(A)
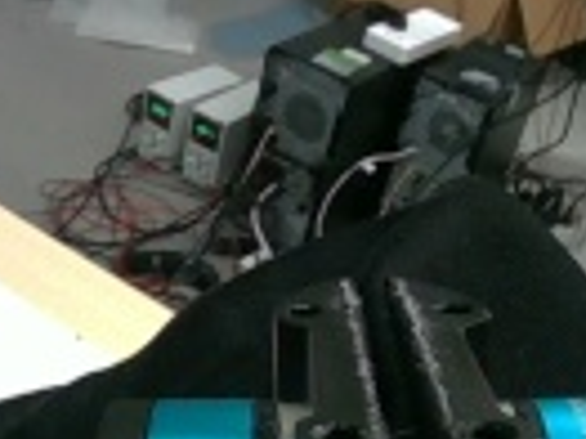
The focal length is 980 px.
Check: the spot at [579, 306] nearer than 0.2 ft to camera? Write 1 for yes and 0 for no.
0
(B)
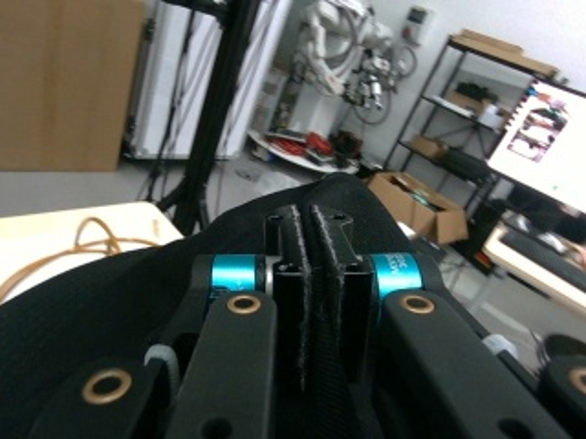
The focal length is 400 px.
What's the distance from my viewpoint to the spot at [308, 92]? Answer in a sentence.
It's roughly 10.4 ft from the lens.
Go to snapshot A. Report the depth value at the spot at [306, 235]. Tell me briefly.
Depth: 5.7 ft.
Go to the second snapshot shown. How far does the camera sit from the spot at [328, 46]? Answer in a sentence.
I'd say 9.6 ft.
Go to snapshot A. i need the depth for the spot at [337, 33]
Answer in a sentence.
Its depth is about 5.8 ft.
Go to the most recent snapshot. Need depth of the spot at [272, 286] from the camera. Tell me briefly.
Maybe 0.3 ft.
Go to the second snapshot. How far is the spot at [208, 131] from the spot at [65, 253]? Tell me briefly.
Roughly 3.2 ft.
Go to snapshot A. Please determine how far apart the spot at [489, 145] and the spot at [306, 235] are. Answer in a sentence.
I get 1.2 ft.
